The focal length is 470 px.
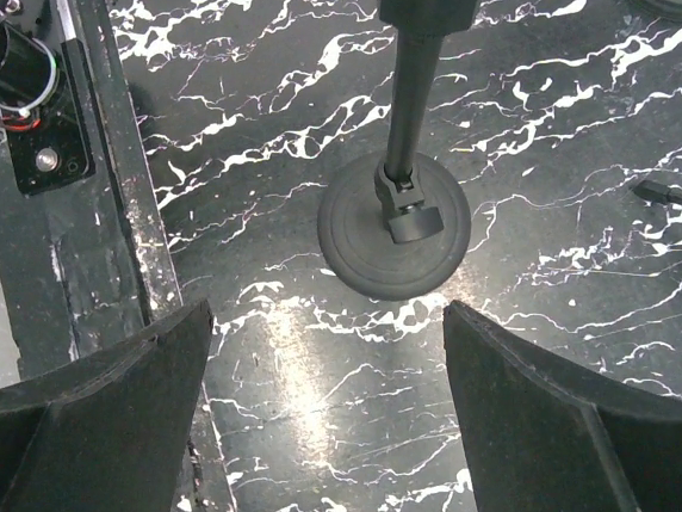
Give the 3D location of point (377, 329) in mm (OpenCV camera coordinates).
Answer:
(28, 56, 360)

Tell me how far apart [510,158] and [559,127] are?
4.3 centimetres

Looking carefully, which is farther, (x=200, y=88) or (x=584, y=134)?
(x=200, y=88)

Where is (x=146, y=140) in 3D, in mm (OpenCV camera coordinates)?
(-166, -98, 391)

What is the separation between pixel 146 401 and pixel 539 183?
0.331 meters

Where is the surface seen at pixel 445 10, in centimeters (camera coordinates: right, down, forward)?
(3.5, -8.3, 15.7)

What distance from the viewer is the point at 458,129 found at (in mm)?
364

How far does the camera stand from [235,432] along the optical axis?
0.366 m

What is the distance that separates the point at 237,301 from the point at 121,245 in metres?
0.116

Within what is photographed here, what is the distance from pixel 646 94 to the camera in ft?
1.149

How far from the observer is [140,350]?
9.9 centimetres

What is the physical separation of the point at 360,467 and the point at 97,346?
0.238 metres

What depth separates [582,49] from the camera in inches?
14.07

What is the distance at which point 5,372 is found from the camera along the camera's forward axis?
39.1 cm

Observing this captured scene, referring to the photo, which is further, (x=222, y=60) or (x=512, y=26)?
(x=222, y=60)

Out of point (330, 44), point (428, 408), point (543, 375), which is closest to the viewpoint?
point (543, 375)

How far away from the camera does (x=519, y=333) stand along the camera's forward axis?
0.349 metres

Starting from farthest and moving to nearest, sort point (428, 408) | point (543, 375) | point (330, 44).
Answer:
1. point (330, 44)
2. point (428, 408)
3. point (543, 375)

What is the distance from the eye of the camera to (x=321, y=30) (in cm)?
38.1

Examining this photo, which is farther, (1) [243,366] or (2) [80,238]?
(2) [80,238]

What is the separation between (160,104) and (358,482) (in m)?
0.346

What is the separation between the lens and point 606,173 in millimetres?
350

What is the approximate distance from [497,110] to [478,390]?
0.986ft
